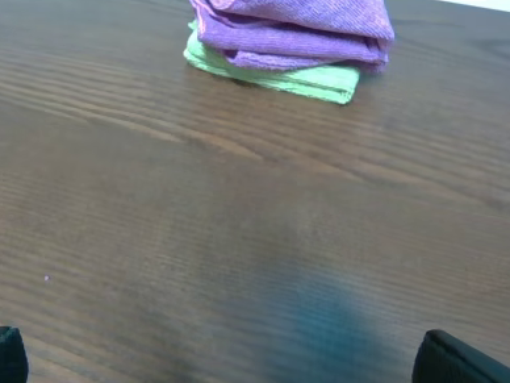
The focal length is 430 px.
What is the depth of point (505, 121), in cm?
36.6
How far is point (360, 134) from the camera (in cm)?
34.1
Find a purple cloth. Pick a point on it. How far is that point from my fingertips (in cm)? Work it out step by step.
Where the fingertips would meet: pixel (211, 350), depth ≈ 9.5 cm
Purple cloth: pixel (289, 15), depth ≈ 30.4 cm
Ahead = object depth − fingertip depth = 30.4 − 9.5 = 20.9 cm
Right of the fingertips ≈ 5.4 cm
Down from the fingertips ≈ -16.5 cm
Total distance = √(ahead² + right² + down²) = √(20.9² + 5.4² + (-16.5)²) = 27.2 cm
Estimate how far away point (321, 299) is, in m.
0.242
